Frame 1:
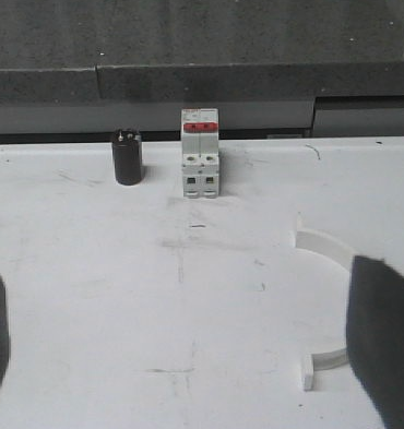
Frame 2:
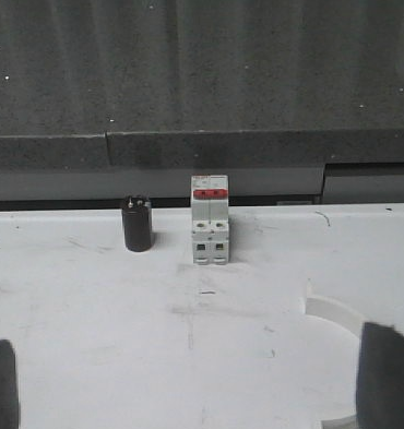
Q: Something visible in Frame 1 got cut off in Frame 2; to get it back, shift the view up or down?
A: down
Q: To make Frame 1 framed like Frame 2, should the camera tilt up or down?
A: up
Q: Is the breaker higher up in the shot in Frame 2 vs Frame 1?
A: no
